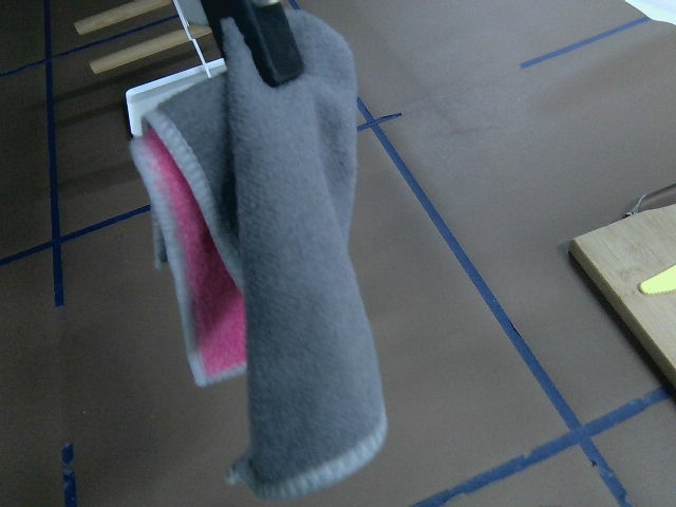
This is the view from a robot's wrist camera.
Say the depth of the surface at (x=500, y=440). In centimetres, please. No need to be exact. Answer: Estimated at 38 cm.
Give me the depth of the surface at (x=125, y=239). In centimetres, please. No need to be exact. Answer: That's 55 cm.
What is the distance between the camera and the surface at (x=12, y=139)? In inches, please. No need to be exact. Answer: 27 in or so.
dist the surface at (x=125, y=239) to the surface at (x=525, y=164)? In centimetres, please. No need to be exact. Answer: It's about 45 cm.
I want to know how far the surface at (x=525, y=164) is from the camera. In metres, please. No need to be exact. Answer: Depth: 0.53 m.
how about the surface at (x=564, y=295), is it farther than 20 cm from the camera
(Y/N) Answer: Y.
